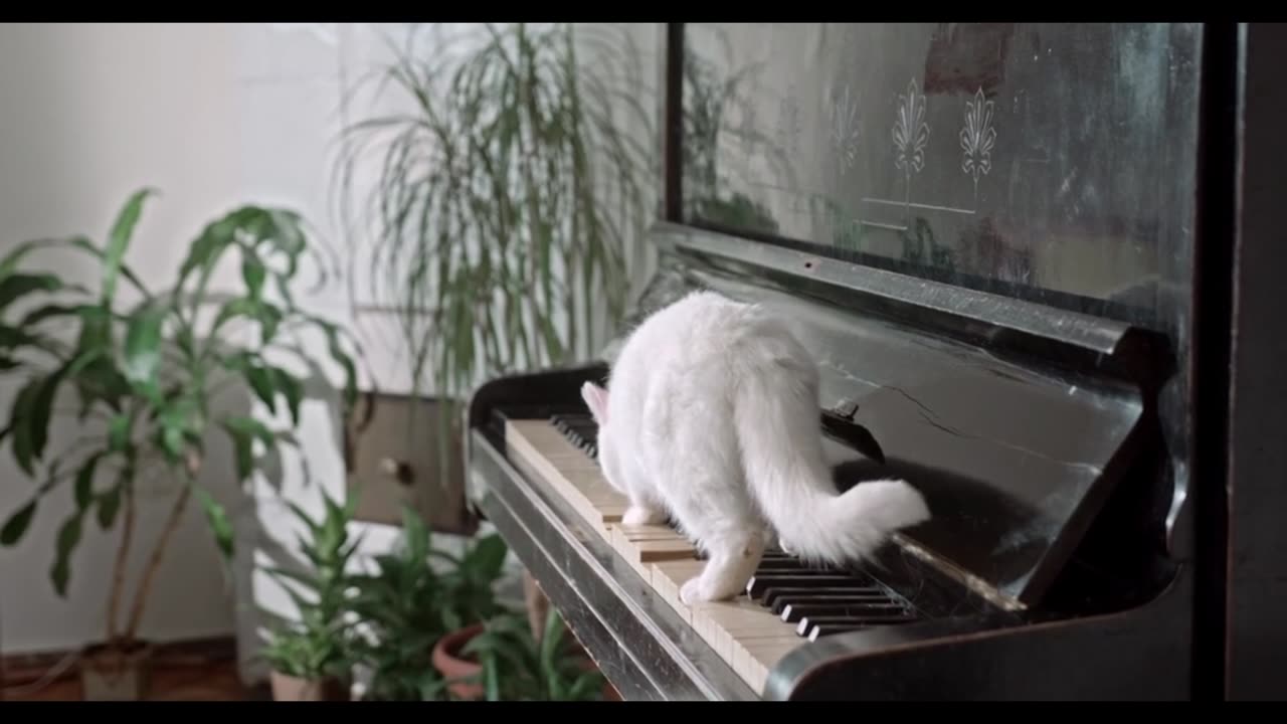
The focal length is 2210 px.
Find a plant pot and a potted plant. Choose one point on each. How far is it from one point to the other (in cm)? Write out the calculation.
Plant pot: at (308, 688), depth ≈ 357.6 cm
Potted plant: at (502, 197), depth ≈ 318.3 cm
Gap in the image plane ≈ 83.8 cm
Depth gap = 357.6 - 318.3 = 39.3 cm
Distance = sqrt(gap in the image plane^2 + depth gap^2) = sqrt(83.8^2 + 39.3^2) = 92.6 cm
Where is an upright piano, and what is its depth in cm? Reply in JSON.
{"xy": [943, 365], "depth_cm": 192.6}
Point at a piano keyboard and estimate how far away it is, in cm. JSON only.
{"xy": [672, 562], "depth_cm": 195.8}
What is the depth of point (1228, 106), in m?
1.61
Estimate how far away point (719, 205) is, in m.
2.61
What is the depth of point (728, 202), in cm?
257.2
